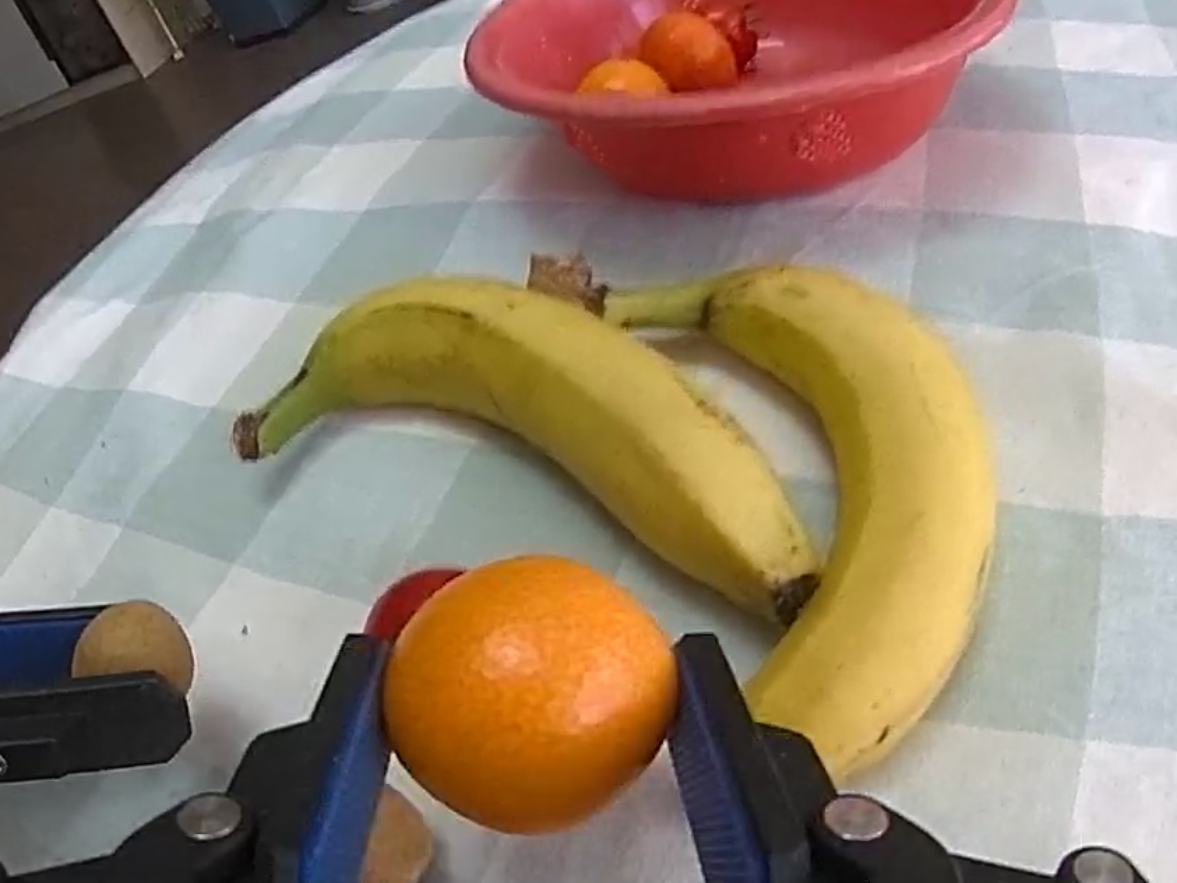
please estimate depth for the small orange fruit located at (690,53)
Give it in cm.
28.7 centimeters.
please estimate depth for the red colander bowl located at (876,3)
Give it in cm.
29.1 centimeters.
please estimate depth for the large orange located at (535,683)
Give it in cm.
9.9 centimeters.
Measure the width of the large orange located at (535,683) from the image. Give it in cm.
3.5 centimeters.
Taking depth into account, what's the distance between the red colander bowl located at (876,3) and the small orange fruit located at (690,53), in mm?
87 millimeters.
